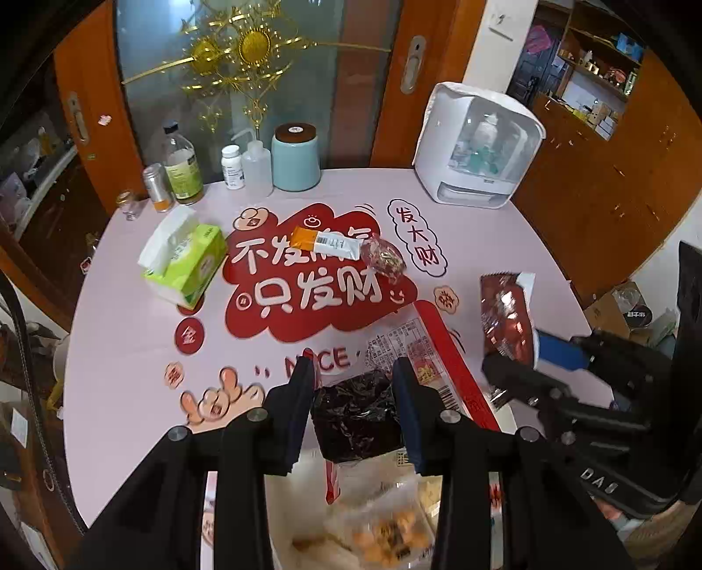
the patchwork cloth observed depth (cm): patchwork cloth not found
white appliance in view: yes
the orange-and-white bar depth (cm): 47.3
table position in the image: <131, 350>
the spot at pixel <314, 251>–the spot at pixel <376, 204> distance (cm): 20.1
the teal jar distance from lens (cm): 49.6
the spot at pixel <353, 404>/the spot at pixel <263, 261> closer to camera: spot at pixel <353, 404>
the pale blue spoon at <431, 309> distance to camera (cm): pale blue spoon not found
